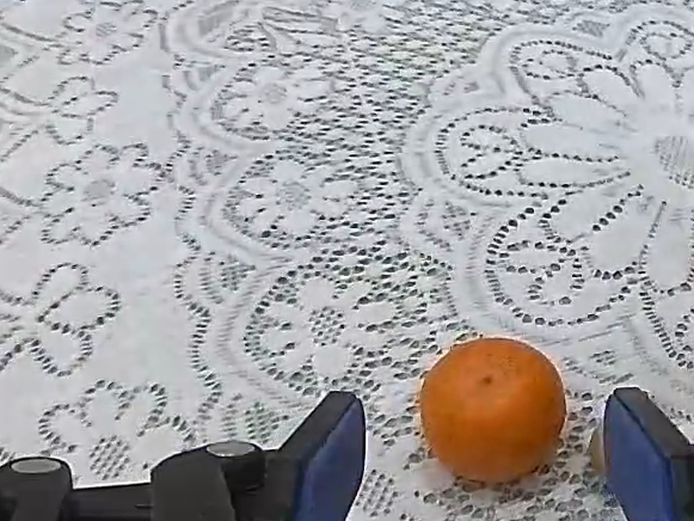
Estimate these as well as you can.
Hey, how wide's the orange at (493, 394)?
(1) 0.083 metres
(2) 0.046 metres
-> (2)
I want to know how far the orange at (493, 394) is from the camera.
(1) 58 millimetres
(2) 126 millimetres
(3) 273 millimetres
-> (3)
